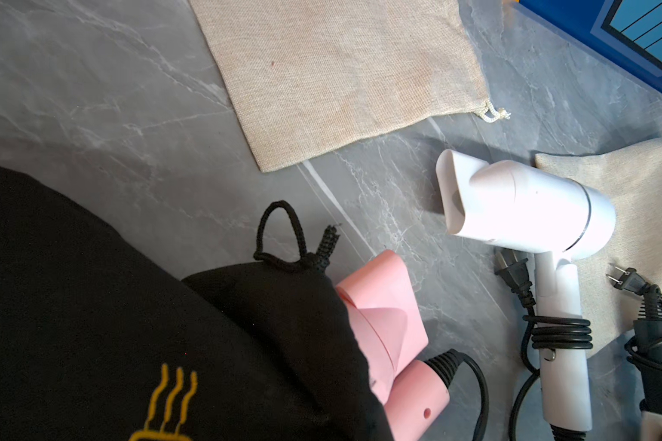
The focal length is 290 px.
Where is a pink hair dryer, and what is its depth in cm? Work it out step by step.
Pixel: (409, 387)
Edges: (366, 264), (424, 431)
Size in the image = √((424 - 366)² + (431 - 264)²) = 177 px
Actual size ≈ 10.2 cm
Distance = focal length · actual size / size in the image = 290 · 10.2 / 177 = 16.7 cm
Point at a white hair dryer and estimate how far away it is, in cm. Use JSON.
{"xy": [512, 206], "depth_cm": 21.2}
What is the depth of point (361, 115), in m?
0.228
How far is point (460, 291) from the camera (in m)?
0.253
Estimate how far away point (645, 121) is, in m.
0.472
